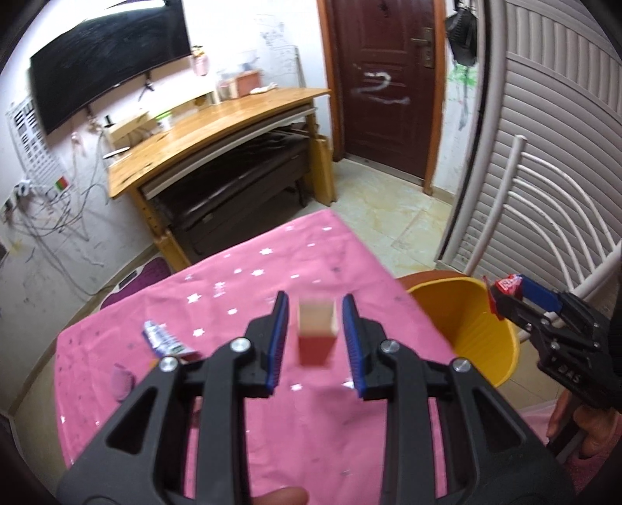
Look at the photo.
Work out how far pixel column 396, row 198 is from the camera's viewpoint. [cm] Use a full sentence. Pixel column 396, row 198 is at a depth of 155.8 centimeters.
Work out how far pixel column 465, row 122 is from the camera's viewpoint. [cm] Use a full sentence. Pixel column 465, row 122 is at a depth of 103.9 centimeters.
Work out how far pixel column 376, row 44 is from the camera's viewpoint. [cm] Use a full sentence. Pixel column 376, row 44 is at a depth of 111.3 centimeters.
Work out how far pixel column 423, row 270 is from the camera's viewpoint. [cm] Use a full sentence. Pixel column 423, row 270 is at a depth of 114.1 centimeters.
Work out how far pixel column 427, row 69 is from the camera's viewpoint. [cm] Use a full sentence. Pixel column 427, row 69 is at a depth of 102.5 centimeters.
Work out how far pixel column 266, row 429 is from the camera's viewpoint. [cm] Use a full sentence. Pixel column 266, row 429 is at a depth of 16.4 centimeters.
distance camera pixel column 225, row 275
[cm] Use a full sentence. Seen from the camera, pixel column 225, row 275 lies at a depth of 29.2 centimeters.
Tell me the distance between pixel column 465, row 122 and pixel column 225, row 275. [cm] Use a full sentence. A string stretched from pixel column 465, row 122 to pixel column 225, row 275 would measure 143.5 centimeters.
